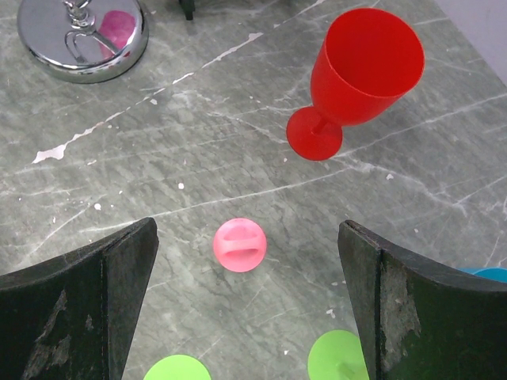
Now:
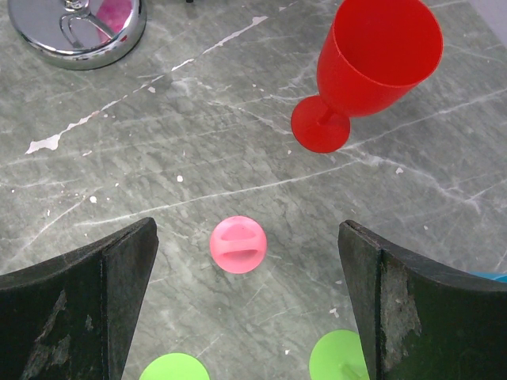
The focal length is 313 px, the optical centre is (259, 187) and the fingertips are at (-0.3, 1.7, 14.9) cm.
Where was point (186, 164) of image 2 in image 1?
[187, 172]
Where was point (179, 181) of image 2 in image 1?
[180, 188]
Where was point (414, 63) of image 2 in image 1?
[399, 76]
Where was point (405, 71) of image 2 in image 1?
[391, 83]
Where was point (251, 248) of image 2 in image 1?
[253, 248]
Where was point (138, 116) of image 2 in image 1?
[140, 127]
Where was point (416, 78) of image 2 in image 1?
[402, 89]
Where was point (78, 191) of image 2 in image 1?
[82, 198]
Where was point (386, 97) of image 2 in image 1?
[375, 107]
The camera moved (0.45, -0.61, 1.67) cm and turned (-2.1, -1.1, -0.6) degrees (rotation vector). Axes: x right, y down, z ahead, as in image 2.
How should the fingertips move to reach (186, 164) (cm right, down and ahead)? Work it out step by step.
In image 1: (187, 172)
Lens distortion: small
Corrected for the turn = (187, 172) rotated by (2.1, 1.1, 0.6) degrees = (193, 160)
Parallax in x = 193 - 186 = 7 px, too small to triangulate
Estimated depth: about 35.5 cm
Right of the camera = (x - centre x) * depth / focal length = (186 - 259) * 35.5 / 313 = -8.3 cm
Down from the camera = (y - centre y) * depth / focal length = (164 - 187) * 35.5 / 313 = -2.6 cm
From the fingertips = (right, down, depth) - fingertips = (-8.3, -2.6, 35.5) - (-0.3, 1.7, 14.9) = (-8.0, -4.3, 20.6) cm
Is that point where the fingertips would close? no
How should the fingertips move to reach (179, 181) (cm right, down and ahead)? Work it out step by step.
In image 1: (180, 188)
Lens distortion: small
Corrected for the turn = (180, 188) rotated by (2.1, 1.1, 0.6) degrees = (186, 176)
Parallax in x = 186 - 179 = 7 px, too small to triangulate
Estimated depth: about 35.0 cm
Right of the camera = (x - centre x) * depth / focal length = (179 - 259) * 35.0 / 313 = -8.9 cm
Down from the camera = (y - centre y) * depth / focal length = (181 - 187) * 35.0 / 313 = -0.7 cm
From the fingertips = (right, down, depth) - fingertips = (-8.9, -0.7, 35.0) - (-0.3, 1.7, 14.9) = (-8.6, -2.4, 20.1) cm
Is that point where the fingertips would close? no
